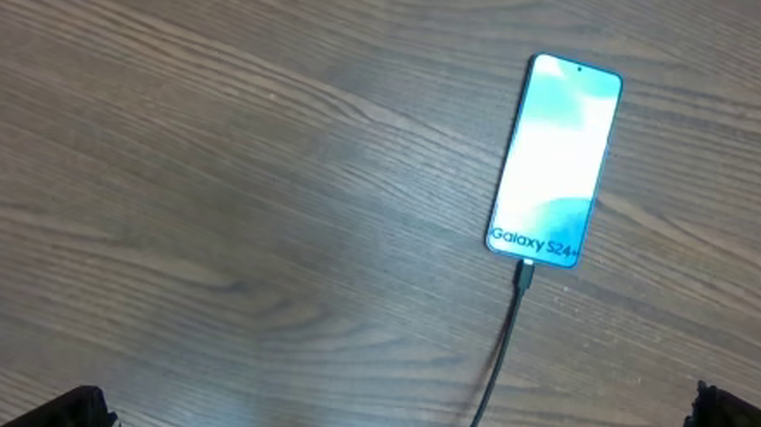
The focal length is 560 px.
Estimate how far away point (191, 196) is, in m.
0.42
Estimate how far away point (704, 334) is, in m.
0.46
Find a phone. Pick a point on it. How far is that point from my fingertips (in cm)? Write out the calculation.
Where the fingertips would meet: pixel (379, 421), depth: about 9.5 cm
Phone: pixel (569, 90), depth: about 43.2 cm
Forward = object depth - fingertip depth = 43.2 - 9.5 = 33.7 cm
Right of the fingertips: about 14.3 cm
Down from the fingertips: about -13.5 cm
Total distance = sqrt(forward^2 + right^2 + down^2) = sqrt(33.7^2 + 14.3^2 + (-13.5)^2) = 39.0 cm
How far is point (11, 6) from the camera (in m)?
0.40
